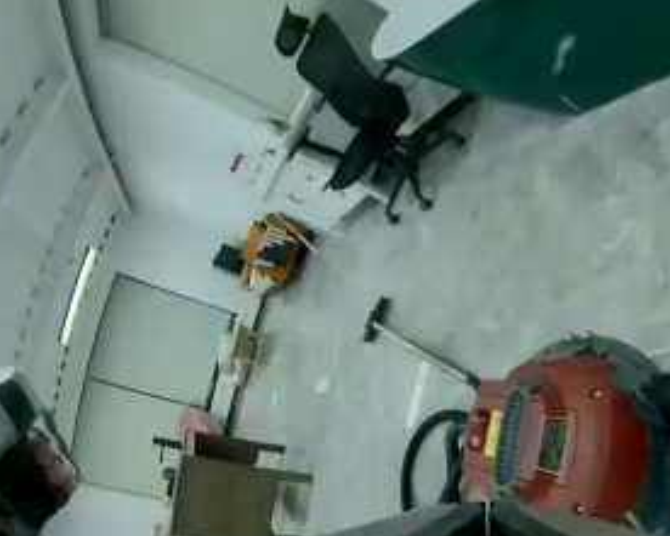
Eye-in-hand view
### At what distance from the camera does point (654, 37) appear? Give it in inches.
26.9 in

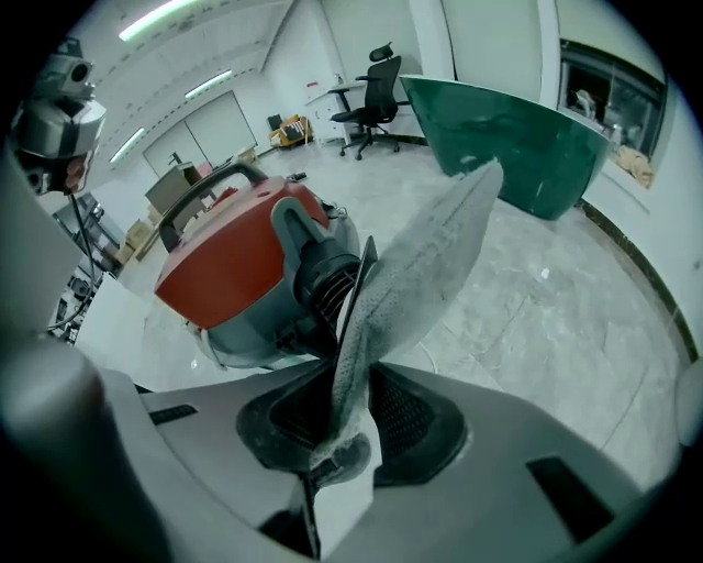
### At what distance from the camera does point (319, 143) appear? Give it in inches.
96.5 in

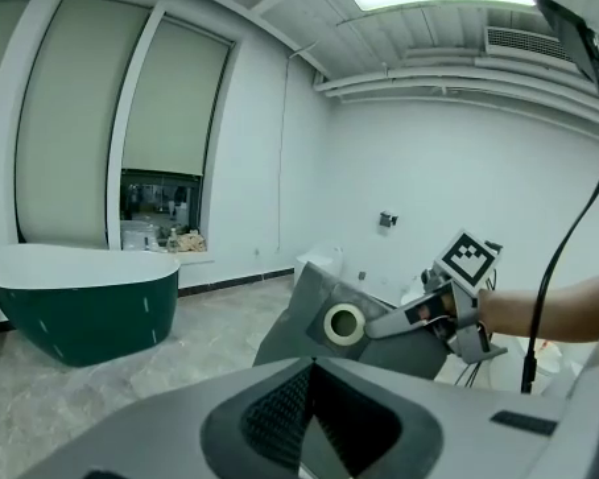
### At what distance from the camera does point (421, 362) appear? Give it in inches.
8.1 in

